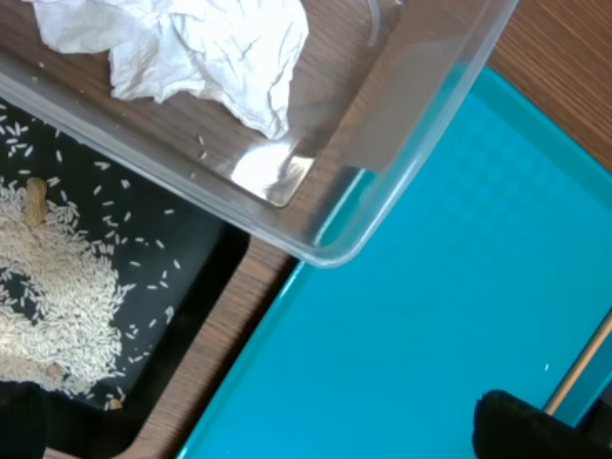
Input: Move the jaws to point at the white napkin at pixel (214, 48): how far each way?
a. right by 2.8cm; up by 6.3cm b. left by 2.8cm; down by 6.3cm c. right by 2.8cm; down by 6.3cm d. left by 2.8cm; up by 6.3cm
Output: d
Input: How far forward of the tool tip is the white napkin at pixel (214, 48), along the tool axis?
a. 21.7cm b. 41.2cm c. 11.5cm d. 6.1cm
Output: a
